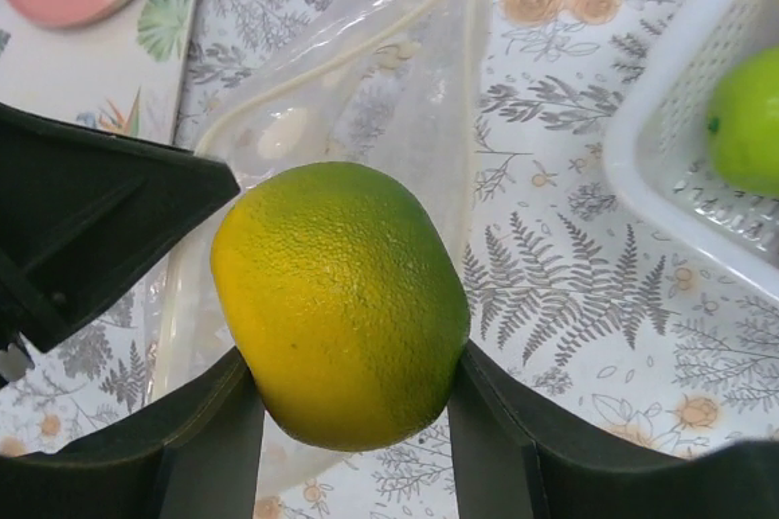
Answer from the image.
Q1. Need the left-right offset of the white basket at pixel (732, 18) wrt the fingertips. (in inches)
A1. Measured left/right from the fingertips, the white basket at pixel (732, 18) sits 7.0 in right.

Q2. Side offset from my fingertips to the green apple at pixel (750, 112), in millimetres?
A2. The sideways correction needed to align the end effector with the green apple at pixel (750, 112) is 189 mm right.

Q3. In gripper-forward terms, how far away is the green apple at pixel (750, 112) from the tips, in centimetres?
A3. The approach-axis offset between the TCP and the green apple at pixel (750, 112) is 14.7 cm.

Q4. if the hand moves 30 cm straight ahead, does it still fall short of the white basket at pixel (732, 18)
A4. nope

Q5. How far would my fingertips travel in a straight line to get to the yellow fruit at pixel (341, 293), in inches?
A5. Distance from the claw tips to the yellow fruit at pixel (341, 293) is estimated at 1.7 in.

